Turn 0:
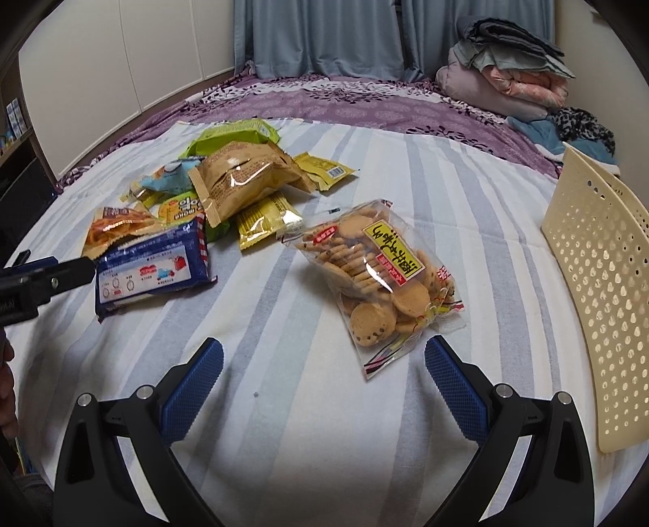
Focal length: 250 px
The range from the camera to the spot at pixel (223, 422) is one hundred one millimetres.
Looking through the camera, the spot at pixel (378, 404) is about one hundred ten millimetres away.
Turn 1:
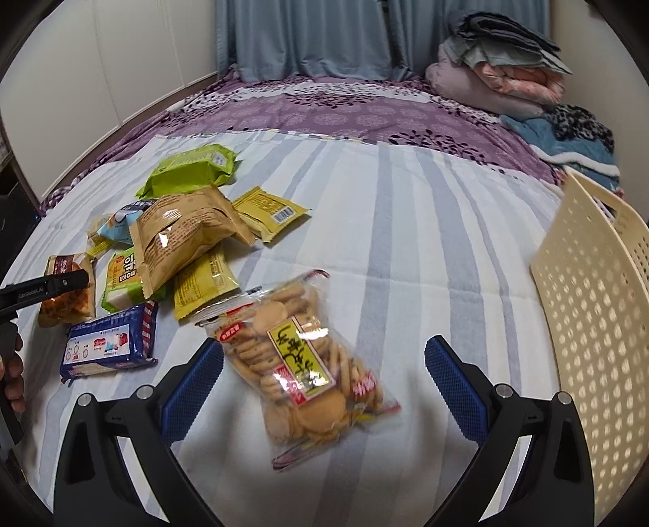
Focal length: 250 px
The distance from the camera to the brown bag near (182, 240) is one hundred fifty-eight millimetres.
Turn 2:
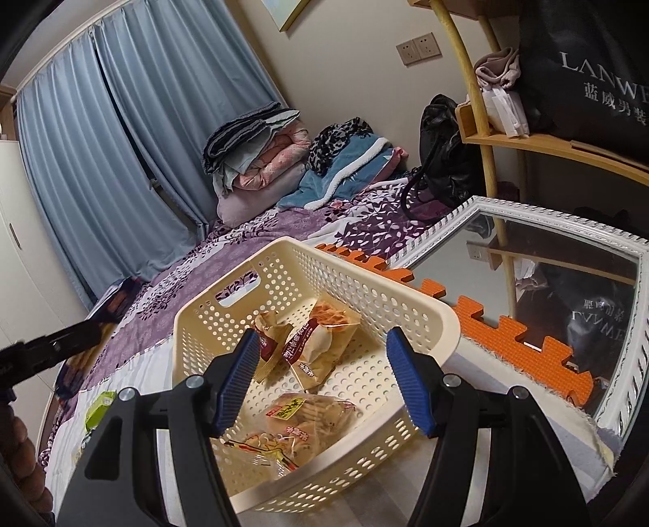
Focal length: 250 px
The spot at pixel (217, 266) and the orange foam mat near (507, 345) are nine hundred ninety-four millimetres apart.
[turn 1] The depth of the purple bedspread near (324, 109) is six hundred sixty-six millimetres.
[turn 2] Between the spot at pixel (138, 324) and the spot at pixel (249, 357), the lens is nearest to the spot at pixel (249, 357).
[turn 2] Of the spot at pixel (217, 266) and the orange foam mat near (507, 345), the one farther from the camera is the spot at pixel (217, 266).
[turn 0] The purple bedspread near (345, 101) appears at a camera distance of seven hundred seventeen millimetres.
